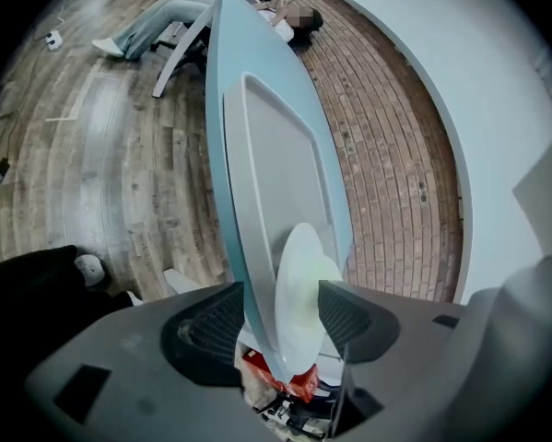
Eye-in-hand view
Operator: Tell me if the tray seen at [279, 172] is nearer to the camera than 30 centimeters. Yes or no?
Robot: Yes.
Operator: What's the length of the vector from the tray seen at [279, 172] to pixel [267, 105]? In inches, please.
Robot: 3.8 inches.
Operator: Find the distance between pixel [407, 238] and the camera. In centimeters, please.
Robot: 61.6 centimeters.
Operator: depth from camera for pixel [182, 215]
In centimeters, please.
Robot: 71.9 centimeters.
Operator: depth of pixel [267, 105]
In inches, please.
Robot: 5.9 inches.
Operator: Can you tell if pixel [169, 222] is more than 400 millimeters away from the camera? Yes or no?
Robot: Yes.
